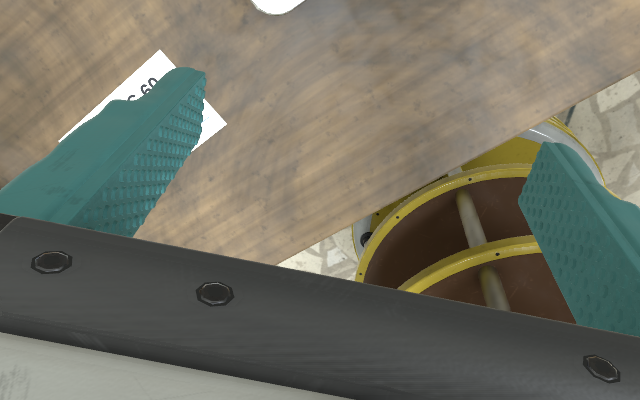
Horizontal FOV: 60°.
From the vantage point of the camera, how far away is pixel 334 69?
0.42m

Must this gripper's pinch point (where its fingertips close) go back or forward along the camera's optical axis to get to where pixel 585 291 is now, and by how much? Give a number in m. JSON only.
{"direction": "back", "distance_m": 0.048}

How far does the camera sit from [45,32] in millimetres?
423

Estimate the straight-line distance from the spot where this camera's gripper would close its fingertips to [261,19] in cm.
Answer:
25.7

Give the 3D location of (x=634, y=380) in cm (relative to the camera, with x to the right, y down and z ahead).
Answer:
(4.0, 2.3, 7.0)

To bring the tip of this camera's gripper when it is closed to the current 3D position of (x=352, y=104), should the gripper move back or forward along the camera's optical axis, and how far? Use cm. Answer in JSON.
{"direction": "forward", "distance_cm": 25.0}

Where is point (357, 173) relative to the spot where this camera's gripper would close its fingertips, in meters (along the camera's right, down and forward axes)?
(0.016, -0.002, 0.279)

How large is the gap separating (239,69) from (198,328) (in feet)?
1.26

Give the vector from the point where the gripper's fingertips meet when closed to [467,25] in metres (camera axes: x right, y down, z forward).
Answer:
(0.091, -0.106, 0.215)

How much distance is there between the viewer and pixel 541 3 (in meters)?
0.39

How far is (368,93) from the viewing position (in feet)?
1.41

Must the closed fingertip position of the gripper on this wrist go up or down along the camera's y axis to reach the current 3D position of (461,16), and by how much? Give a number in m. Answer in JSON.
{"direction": "up", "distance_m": 0.112}

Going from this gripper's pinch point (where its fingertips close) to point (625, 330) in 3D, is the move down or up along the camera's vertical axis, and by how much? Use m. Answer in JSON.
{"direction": "down", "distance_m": 0.048}

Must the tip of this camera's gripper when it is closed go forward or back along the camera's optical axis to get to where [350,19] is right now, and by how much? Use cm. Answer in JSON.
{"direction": "forward", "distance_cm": 21.8}

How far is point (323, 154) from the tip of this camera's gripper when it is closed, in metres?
0.27

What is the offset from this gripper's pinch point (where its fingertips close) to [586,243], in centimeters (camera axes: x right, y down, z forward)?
(5.2, 3.1, -4.4)

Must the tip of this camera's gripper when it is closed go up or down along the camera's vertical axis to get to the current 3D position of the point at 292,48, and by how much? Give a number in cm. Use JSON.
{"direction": "up", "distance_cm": 9.4}

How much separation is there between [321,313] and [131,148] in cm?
7.2

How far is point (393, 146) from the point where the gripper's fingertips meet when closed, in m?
0.27
